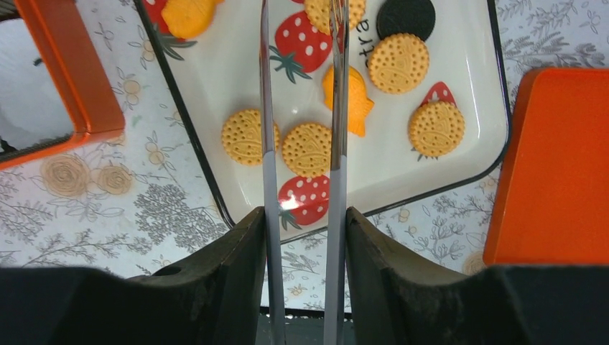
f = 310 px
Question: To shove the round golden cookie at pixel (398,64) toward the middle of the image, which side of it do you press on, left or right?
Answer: Right

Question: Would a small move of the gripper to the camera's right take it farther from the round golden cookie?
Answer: No

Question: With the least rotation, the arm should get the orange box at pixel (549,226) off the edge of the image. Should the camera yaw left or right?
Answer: Left

